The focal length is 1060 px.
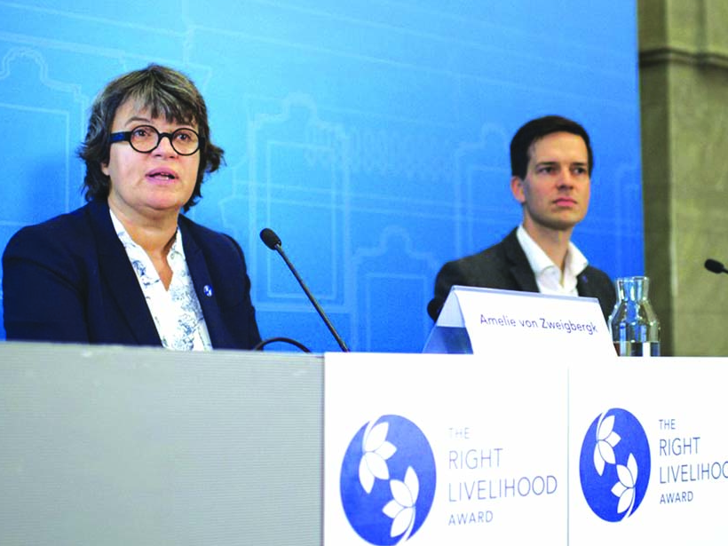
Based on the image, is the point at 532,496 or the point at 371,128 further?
the point at 371,128

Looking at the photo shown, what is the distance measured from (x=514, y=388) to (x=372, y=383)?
29cm

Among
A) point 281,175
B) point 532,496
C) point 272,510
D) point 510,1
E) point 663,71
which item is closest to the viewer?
point 272,510

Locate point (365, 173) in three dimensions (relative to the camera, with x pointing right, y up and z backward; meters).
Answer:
(0.00, 0.32, -3.46)

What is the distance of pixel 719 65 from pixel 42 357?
175 inches

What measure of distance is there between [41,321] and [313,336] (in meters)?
1.24

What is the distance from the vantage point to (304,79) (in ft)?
10.9

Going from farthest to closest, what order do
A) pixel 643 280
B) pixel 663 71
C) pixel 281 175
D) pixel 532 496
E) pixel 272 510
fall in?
1. pixel 663 71
2. pixel 281 175
3. pixel 643 280
4. pixel 532 496
5. pixel 272 510

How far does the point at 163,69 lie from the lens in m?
2.57

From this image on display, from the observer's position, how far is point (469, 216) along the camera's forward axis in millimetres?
3789

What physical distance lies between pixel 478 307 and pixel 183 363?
2.11ft

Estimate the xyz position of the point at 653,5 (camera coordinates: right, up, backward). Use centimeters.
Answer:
(133, 123, -488)

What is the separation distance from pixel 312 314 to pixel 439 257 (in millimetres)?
593

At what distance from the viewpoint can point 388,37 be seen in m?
3.56

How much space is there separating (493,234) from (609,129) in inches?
30.4

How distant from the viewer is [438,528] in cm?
154

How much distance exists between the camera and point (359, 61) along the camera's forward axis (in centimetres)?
348

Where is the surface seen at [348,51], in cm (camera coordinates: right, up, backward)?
(-5, 72, -345)

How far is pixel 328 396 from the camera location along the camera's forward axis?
1463mm

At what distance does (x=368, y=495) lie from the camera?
1479 mm

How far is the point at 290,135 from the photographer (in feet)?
10.7

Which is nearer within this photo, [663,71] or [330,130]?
[330,130]

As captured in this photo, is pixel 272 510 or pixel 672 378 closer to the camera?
pixel 272 510
